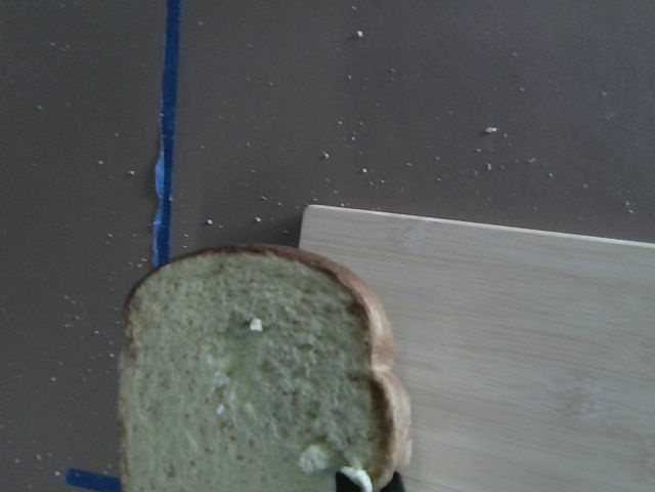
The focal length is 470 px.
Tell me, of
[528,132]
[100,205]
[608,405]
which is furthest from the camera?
[100,205]

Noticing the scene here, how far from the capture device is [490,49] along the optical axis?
0.217m

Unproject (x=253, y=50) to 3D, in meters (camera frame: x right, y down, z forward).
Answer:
(-0.039, -0.101, 0.246)

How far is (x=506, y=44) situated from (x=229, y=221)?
0.158m

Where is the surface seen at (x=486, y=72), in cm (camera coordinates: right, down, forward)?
(7.2, -7.9, 21.7)

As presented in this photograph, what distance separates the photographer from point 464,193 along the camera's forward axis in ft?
0.718

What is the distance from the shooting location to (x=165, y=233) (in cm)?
25.8

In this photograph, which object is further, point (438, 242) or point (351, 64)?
point (351, 64)

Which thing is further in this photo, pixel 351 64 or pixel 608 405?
pixel 351 64

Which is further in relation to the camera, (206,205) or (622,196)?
(206,205)

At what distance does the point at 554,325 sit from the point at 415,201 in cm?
8.0

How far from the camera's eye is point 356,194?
0.232m

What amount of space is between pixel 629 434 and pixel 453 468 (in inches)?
2.76

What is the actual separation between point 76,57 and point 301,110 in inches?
5.63

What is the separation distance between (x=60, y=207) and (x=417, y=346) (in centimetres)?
21.8

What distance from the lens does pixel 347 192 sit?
0.764 feet

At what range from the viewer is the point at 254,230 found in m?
0.245

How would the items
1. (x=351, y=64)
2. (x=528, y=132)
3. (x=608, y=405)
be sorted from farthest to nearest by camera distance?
(x=351, y=64), (x=528, y=132), (x=608, y=405)

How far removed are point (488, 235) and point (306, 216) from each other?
0.261 ft

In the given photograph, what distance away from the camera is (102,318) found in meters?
0.269

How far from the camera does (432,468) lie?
203mm

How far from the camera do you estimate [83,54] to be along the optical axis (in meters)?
0.273

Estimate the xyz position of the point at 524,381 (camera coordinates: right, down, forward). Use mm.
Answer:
(80, 56, 193)
